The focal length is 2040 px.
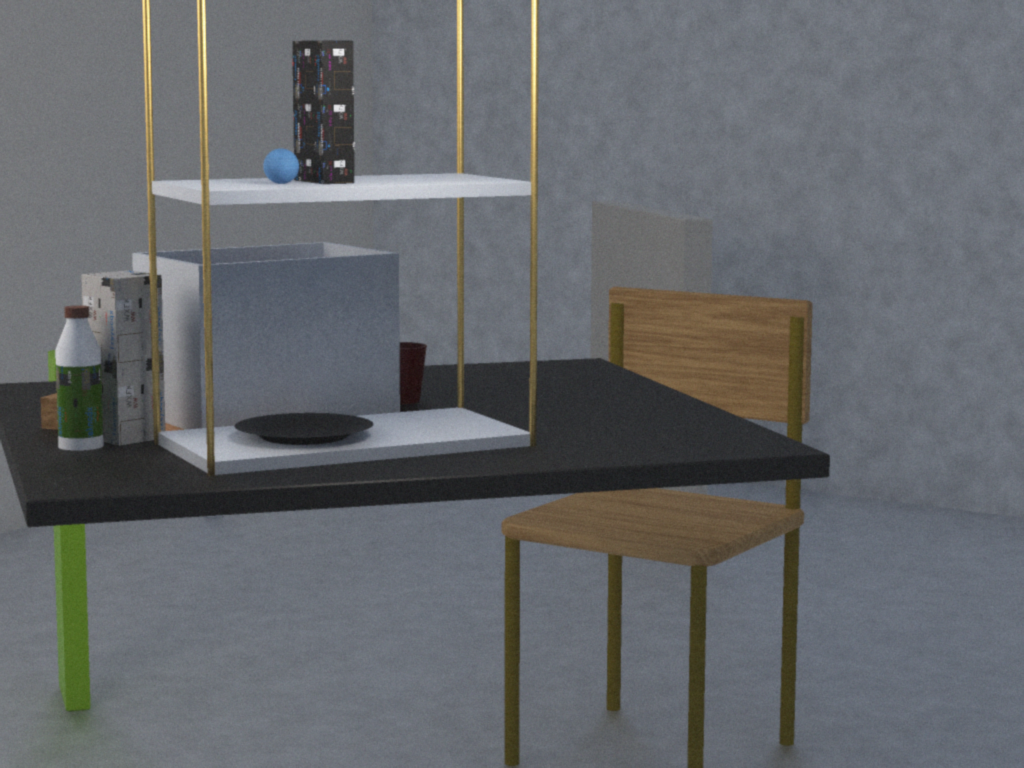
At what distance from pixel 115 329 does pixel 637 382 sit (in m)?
0.870

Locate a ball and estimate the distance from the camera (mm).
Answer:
[281, 166], 2438 mm

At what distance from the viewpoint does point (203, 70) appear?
90.61 inches

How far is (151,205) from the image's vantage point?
251.8 centimetres

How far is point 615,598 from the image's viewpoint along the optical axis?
4.036 meters

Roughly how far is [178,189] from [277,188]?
5.00 inches

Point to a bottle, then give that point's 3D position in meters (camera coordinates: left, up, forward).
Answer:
[79, 383], at (0.534, 0.001, 2.514)

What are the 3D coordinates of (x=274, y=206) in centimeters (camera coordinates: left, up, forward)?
(75.1, 56.1, 643.7)

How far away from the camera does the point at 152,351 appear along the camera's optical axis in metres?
2.548

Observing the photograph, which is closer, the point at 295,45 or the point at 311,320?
the point at 295,45

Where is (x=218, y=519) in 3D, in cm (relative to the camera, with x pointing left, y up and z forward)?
(82.8, -38.2, 574.6)

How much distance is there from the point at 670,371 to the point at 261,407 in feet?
4.568

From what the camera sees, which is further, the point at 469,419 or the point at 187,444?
the point at 469,419

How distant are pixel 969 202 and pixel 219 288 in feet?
11.742

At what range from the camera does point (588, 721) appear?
4009 mm

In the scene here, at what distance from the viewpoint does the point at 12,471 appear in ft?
8.139

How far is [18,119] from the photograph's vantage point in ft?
18.010

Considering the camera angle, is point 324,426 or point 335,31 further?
point 335,31

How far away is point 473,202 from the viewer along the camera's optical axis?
262.22 inches
